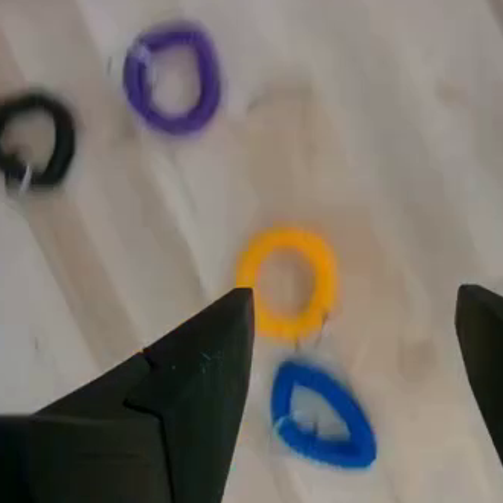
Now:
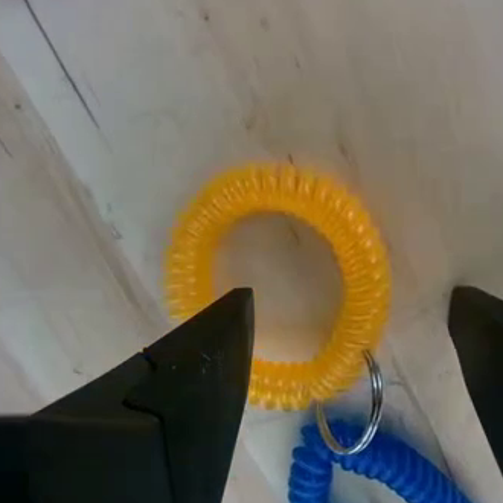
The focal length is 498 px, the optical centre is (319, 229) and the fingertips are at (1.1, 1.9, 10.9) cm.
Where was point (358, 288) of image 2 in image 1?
[324, 289]
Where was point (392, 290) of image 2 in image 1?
[342, 290]
